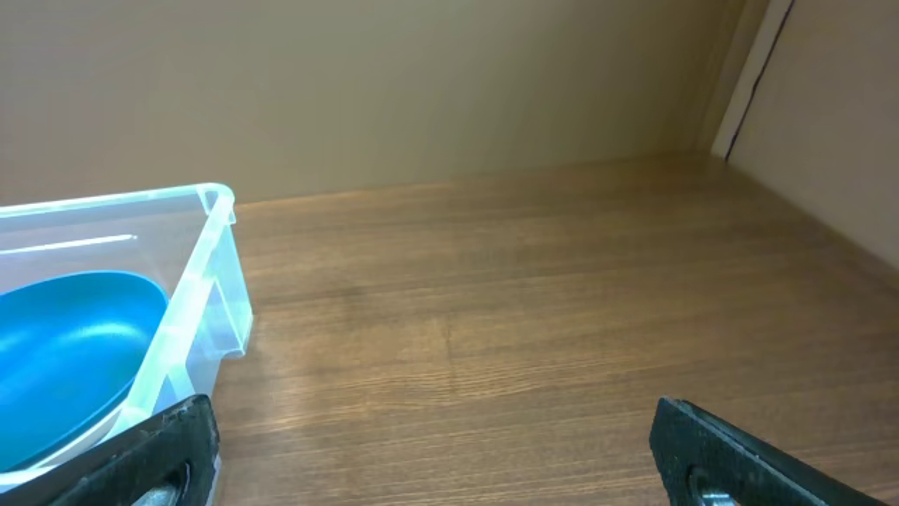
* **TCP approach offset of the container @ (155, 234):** 31.1 cm.
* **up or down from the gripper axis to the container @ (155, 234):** Down.
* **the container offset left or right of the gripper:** Left 26.9 cm.
